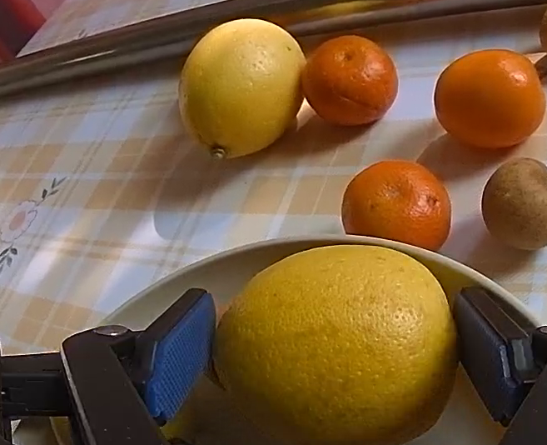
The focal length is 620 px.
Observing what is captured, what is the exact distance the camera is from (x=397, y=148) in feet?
0.792

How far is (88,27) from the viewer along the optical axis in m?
0.495

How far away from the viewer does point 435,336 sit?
0.117 meters

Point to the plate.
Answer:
(164, 298)

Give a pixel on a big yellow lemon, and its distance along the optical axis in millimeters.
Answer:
(339, 348), 115 millimeters

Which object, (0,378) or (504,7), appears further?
(504,7)

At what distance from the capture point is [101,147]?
0.350 m

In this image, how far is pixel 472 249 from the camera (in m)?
0.197

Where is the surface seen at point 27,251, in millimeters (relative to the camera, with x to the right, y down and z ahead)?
(-134, 18, 322)

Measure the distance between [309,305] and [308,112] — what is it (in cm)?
17.4

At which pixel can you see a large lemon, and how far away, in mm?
(243, 86), 246 mm

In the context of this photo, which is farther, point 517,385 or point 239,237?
point 239,237

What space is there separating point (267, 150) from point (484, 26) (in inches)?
4.48

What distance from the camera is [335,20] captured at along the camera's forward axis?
29.4 centimetres

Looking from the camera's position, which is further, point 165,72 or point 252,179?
point 165,72

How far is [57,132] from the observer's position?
0.390m

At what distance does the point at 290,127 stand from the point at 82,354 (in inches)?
7.95

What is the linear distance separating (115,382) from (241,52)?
188 mm

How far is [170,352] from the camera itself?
0.105m

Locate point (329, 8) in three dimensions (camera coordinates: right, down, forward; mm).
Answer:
(26, -105, 292)
